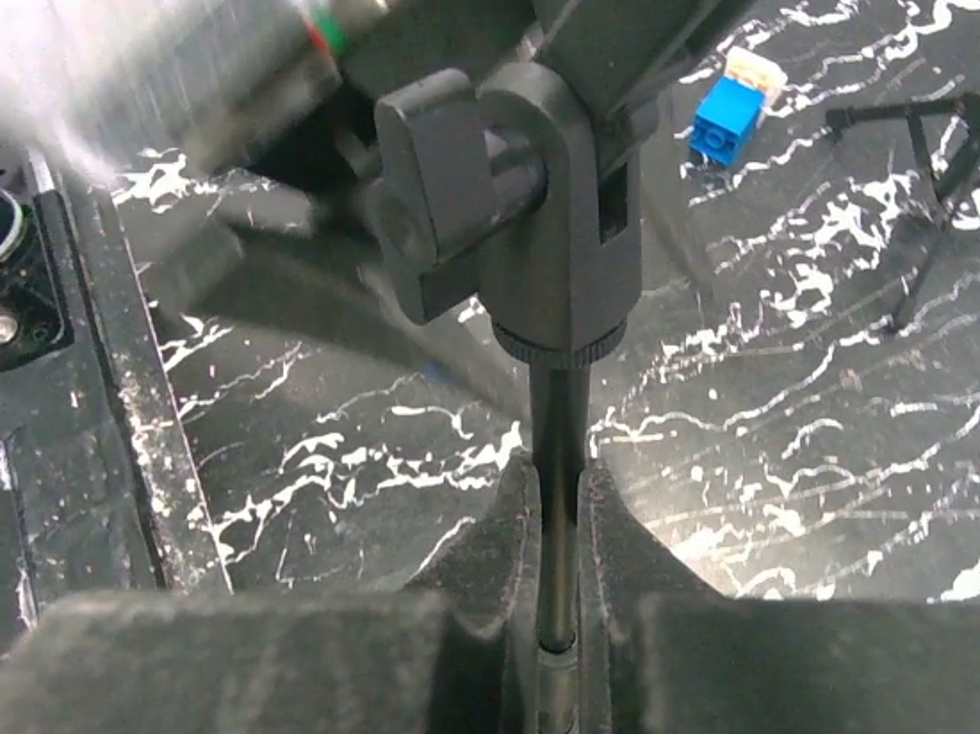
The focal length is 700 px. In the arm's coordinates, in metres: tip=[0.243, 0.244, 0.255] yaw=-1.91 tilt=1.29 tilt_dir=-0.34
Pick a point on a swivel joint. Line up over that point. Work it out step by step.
Swivel joint: at (535, 216)
Where the gripper would land: (564, 475)
Offset right in the image: about -0.002 m
Offset up in the image: about 0.021 m
Image right, in the arm's axes = (cos(yaw), sin(yaw)) = (cos(-1.91), sin(-1.91)) = (-0.333, -0.943)
Image up, in the arm's axes = (-sin(yaw), cos(yaw)) = (0.943, -0.333)
Move = offset right * image right + offset up * image up = -0.002 * (-0.333, -0.943) + 0.021 * (0.943, -0.333) = (0.020, -0.005) m
Target = tip + move = (0.243, 0.244) + (0.020, -0.005) = (0.263, 0.239) m
Distance to move = sqrt(0.020^2 + (-0.005)^2) = 0.021 m
Already lined up (within 0.02 m)? 0.021 >= 0.02, so no
